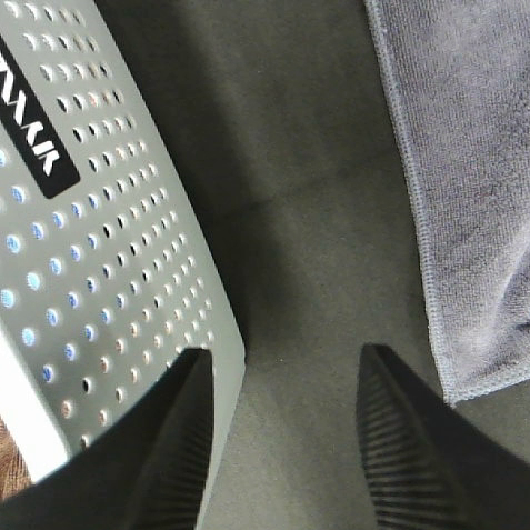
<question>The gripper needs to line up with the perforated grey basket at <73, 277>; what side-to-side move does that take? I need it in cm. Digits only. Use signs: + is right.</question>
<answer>-5.6</answer>
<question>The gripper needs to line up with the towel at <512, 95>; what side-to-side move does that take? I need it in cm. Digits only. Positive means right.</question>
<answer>9.6</answer>
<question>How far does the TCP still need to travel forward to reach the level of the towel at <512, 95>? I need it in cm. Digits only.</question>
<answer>12.9</answer>
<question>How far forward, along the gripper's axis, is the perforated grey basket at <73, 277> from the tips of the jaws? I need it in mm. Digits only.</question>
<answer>34</answer>
